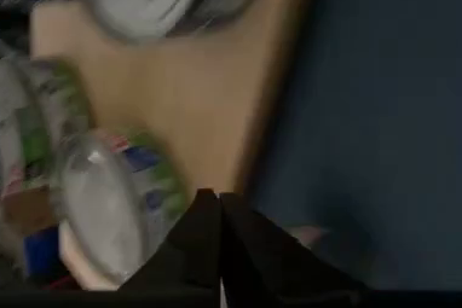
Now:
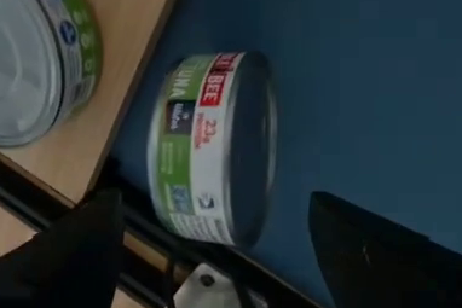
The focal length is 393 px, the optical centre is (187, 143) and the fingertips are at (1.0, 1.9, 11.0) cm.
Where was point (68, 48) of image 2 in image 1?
[150, 214]
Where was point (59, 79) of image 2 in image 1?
[141, 242]
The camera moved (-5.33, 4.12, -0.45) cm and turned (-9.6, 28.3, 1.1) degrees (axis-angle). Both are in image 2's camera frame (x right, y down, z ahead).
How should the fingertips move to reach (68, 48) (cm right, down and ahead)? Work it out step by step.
Same point in image 1: (150, 214)
Lens distortion: small
With the camera's turn undone = (150, 214) rotated by (9.6, -28.3, -1.1) degrees = (-71, 156)
Disparity in x = -71 − 68 = -139 px
Pixels from centre = -71 − 187 = -258 px
Depth = (focal length × move right − pixels from centre × move ahead) / disparity = (393 × (-5.33) − (-258) × (-0.45)) / (-139) = (-2094.69 − 116.1) / (-139) = -2210.79 / (-139) = 15.9 cm
Right of the camera = (x − centre x) × depth / focal length = (68 − 187) × 15.9 / 393 = -4.8 cm
Down from the camera = (y − centre y) × depth / focal length = (48 − 143) × 15.9 / 393 = -3.8 cm
Offset = (right, down, depth) − fingertips = (-4.8, -3.8, 15.9) − (1.0, 1.9, 11.0) = (-5.8, -5.7, 4.9) cm
Would closing now pinch that exact spot? no
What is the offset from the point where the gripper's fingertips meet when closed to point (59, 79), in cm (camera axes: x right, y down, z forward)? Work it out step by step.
Same point in image 1: (141, 242)
Lens distortion: small
With the camera's turn undone = (141, 242) rotated by (9.6, -28.3, -1.1) degrees = (-81, 189)
Disparity in x = -81 − 59 = -140 px
Pixels from centre = -81 − 187 = -268 px
Depth = (focal length × move right − pixels from centre × move ahead) / disparity = (393 × (-5.33) − (-268) × (-0.45)) / (-140) = (-2094.69 − 120.6) / (-140) = -2215.29 / (-140) = 15.8 cm
Right of the camera = (x − centre x) × depth / focal length = (59 − 187) × 15.8 / 393 = -5.1 cm
Down from the camera = (y − centre y) × depth / focal length = (79 − 143) × 15.8 / 393 = -2.6 cm
Offset = (right, down, depth) − fingertips = (-5.1, -2.6, 15.8) − (1.0, 1.9, 11.0) = (-6.1, -4.5, 4.8) cm
Would closing now pinch that exact spot? no
